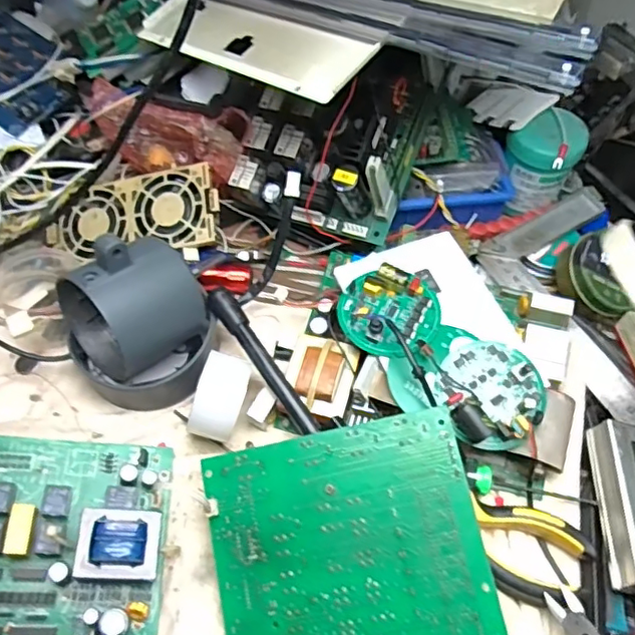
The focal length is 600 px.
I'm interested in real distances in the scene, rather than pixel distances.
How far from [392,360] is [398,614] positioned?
6.32 inches

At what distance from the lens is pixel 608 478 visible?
1.261 ft

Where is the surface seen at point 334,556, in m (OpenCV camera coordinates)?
(0.010, 0.143, 0.352)

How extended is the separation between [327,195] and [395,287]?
3.97 inches

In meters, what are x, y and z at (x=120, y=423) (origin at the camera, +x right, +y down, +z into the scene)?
(-0.146, 0.079, 0.434)

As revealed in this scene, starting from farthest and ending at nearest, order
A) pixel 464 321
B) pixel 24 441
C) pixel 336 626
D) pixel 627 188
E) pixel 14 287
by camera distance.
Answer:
1. pixel 627 188
2. pixel 14 287
3. pixel 464 321
4. pixel 24 441
5. pixel 336 626

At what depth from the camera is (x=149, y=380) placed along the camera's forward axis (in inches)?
16.76

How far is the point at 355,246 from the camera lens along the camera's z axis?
51.3cm

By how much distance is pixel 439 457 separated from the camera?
1.177 ft

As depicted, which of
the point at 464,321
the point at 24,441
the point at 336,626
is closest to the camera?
the point at 336,626

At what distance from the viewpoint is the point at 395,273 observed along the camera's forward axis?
0.427m

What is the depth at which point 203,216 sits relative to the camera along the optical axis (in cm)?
46.8

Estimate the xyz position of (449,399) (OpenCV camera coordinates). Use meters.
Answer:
(0.087, 0.054, 0.393)

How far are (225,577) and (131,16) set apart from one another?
0.433 metres

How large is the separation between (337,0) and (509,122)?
0.626ft

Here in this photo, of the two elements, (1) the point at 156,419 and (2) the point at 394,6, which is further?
(1) the point at 156,419

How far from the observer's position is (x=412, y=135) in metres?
0.480

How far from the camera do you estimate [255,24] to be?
417 mm

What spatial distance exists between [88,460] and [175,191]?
221mm

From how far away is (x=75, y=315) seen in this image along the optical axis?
42.5 cm

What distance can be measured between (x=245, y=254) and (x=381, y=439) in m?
0.219

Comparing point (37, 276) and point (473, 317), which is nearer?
point (473, 317)

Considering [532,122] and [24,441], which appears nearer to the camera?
[24,441]
